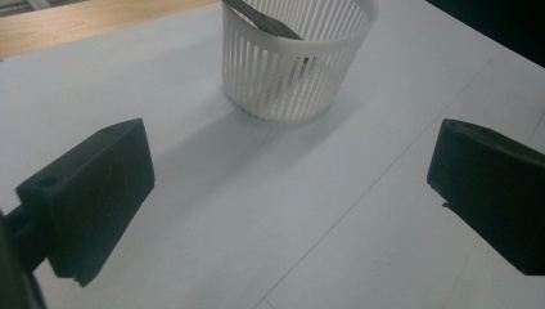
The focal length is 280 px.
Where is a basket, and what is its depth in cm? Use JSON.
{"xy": [294, 65], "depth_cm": 20.3}
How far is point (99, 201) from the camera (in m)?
0.063
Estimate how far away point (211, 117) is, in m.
0.257
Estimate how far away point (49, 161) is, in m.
0.203
